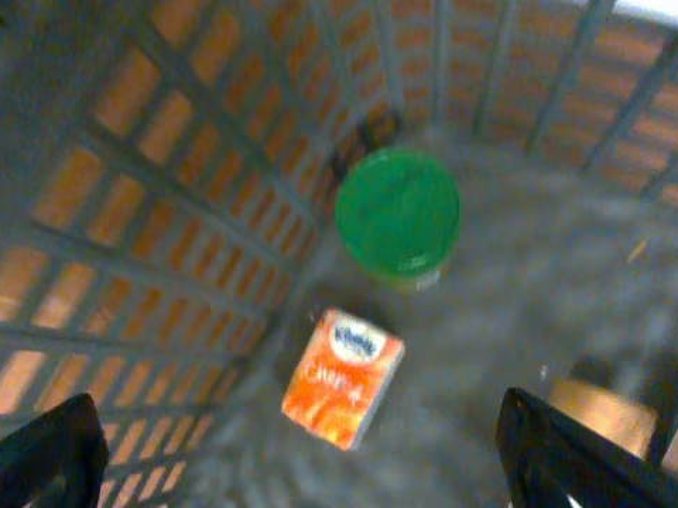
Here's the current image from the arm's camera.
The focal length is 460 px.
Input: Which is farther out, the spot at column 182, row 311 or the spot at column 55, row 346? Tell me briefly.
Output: The spot at column 182, row 311 is further away.
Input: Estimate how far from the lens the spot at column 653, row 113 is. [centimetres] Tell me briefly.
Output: I'd say 22.8 cm.
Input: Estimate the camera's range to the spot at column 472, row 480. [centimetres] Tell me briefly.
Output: Estimated at 28.3 cm.
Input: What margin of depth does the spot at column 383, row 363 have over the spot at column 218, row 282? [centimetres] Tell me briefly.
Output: Close to 4.2 cm.
